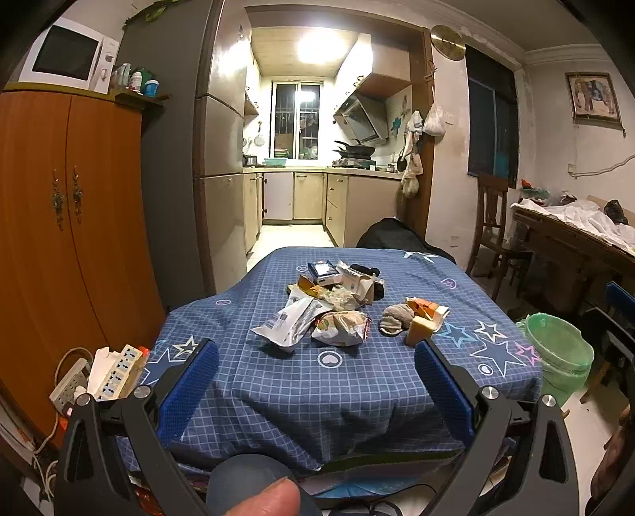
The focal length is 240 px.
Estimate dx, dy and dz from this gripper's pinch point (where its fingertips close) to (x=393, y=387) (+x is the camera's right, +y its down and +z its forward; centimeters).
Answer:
(10.6, 12.6, 16.5)

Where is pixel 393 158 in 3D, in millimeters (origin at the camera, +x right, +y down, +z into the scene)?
(758, -1112, 2141)

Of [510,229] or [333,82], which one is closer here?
[510,229]

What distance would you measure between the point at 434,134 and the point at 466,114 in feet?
1.44

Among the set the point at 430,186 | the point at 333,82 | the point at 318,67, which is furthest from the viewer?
the point at 333,82

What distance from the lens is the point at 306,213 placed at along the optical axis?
3.41 metres

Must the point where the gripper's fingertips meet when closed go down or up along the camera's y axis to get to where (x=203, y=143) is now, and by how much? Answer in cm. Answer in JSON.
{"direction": "up", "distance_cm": 53.8}

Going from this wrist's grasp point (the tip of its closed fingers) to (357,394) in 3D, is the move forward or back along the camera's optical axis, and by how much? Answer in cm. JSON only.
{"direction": "forward", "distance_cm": 15.9}

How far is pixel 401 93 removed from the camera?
5.693 feet

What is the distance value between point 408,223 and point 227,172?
4.762 feet

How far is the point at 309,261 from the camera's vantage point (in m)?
0.69

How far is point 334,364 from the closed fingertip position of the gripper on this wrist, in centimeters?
23.6

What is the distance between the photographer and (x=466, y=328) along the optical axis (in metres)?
0.41

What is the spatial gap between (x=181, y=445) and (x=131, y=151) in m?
0.94

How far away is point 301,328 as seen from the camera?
1.266 feet

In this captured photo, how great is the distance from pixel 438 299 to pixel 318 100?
3896 millimetres

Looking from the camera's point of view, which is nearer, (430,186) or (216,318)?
(216,318)

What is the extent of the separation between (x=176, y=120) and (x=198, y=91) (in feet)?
0.50

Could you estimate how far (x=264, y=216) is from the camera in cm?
338.5

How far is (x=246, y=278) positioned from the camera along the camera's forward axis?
0.63 meters

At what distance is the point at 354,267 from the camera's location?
1.903 feet

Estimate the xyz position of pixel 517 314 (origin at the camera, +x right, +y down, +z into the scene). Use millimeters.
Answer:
(1365, 293, 1214)

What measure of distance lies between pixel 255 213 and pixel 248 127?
5.737 feet

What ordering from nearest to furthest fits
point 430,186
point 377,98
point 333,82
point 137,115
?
point 137,115, point 430,186, point 377,98, point 333,82

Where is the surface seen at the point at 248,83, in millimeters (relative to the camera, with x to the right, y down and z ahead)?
(-795, -2207, 2159)

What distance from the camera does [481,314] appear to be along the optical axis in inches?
17.41

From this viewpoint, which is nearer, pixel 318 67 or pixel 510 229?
pixel 510 229
